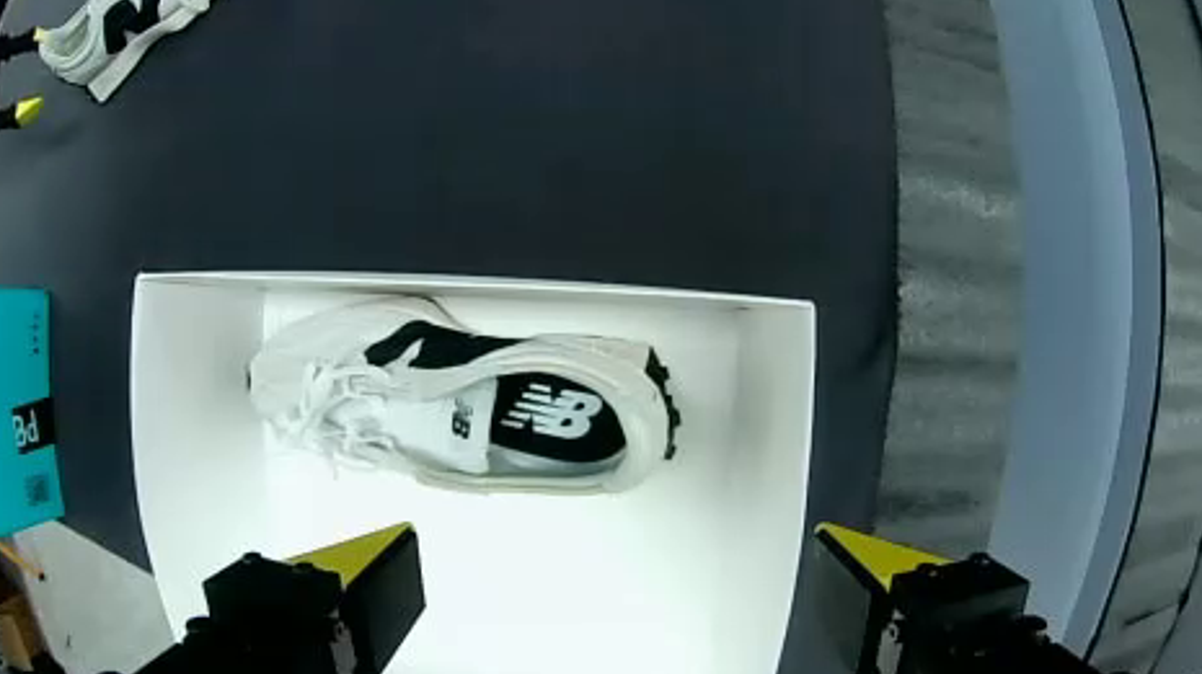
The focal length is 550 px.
Question: What width must the gripper clear to close on the shoe seen at (378, 386) (mm)?
Answer: 89 mm

Question: which is nearer, the white shoebox or the shoe seen at (378, 386)
Answer: the shoe

